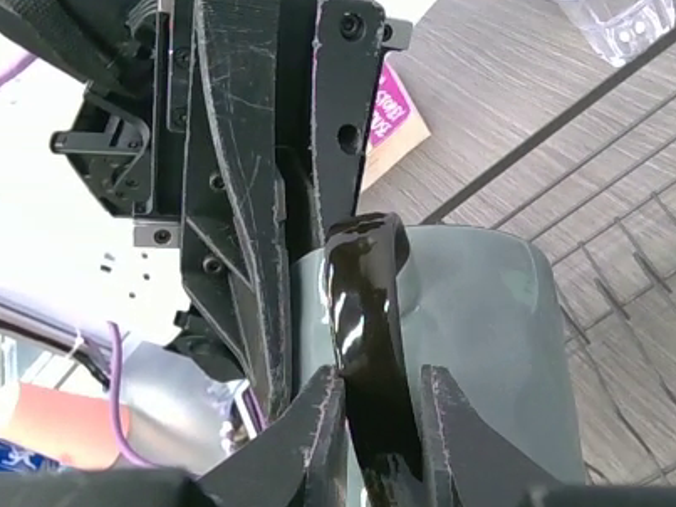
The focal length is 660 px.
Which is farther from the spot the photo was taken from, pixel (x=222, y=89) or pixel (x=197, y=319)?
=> pixel (x=197, y=319)
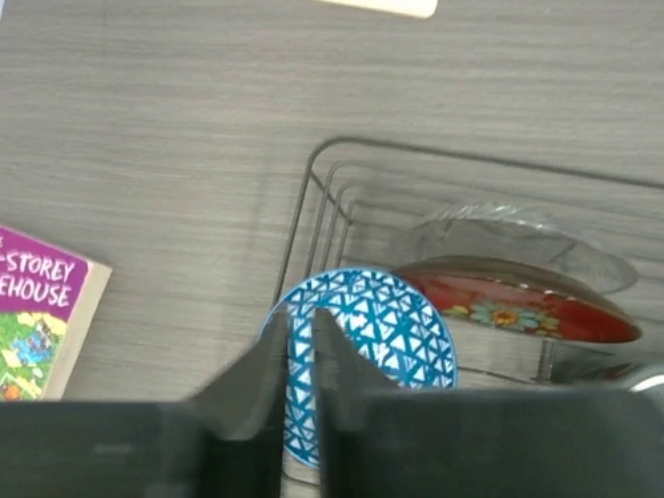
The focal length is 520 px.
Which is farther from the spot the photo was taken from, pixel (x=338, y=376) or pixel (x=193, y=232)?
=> pixel (x=193, y=232)
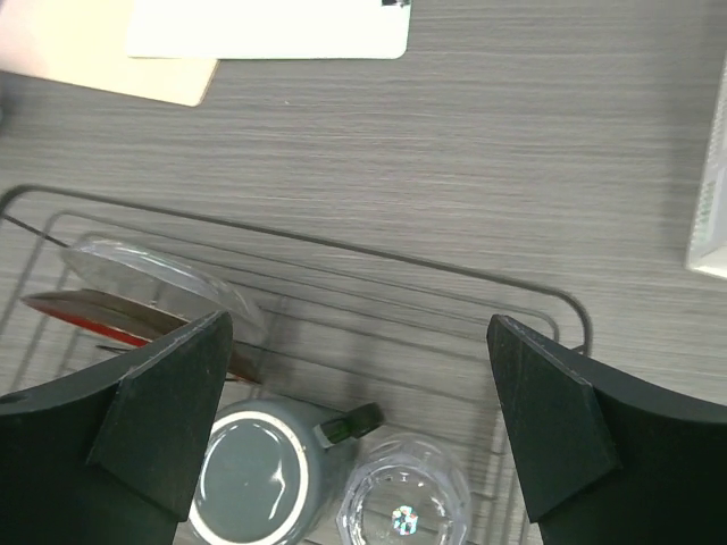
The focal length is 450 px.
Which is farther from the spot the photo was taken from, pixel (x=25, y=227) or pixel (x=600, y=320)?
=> pixel (x=25, y=227)
